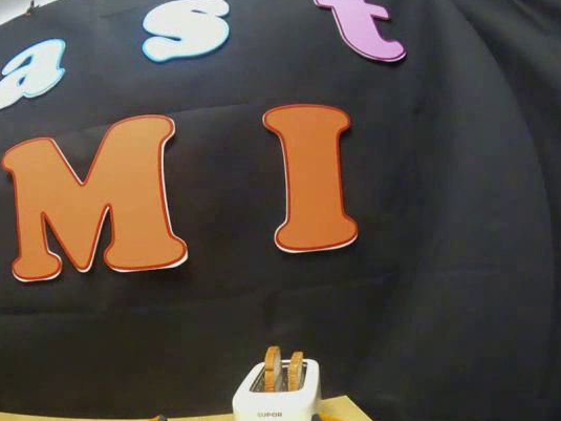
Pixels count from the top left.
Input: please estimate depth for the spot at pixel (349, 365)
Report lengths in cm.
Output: 61.0cm
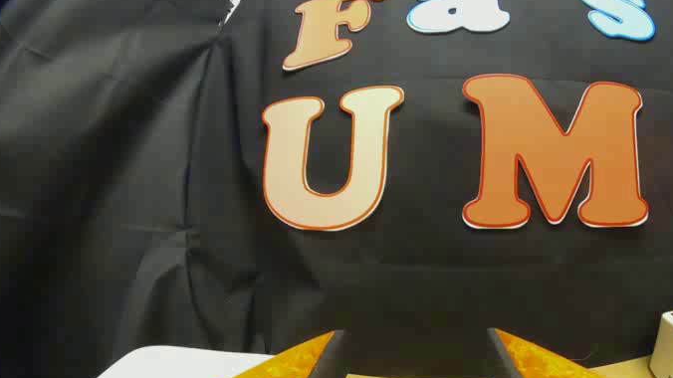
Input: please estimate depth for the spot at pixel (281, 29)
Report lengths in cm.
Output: 85.5cm
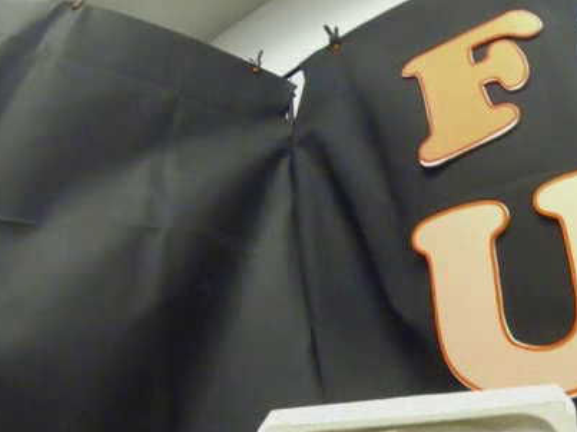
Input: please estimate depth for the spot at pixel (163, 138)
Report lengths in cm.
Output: 96.5cm
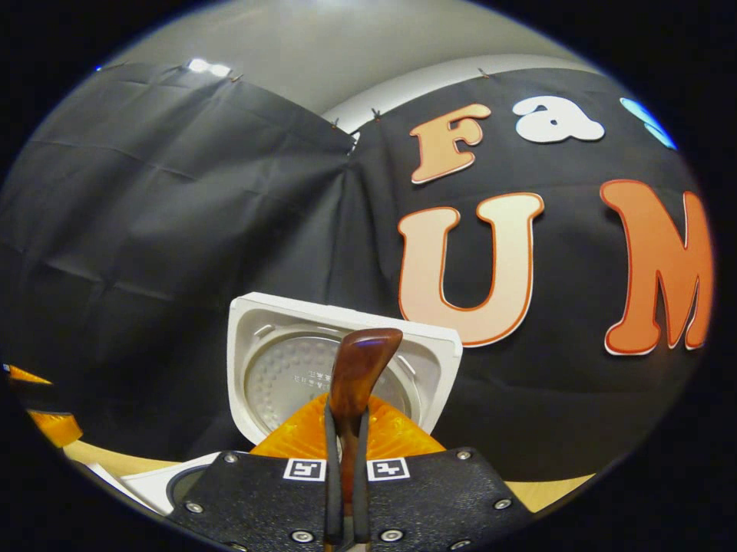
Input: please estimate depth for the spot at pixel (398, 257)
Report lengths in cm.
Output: 53.3cm
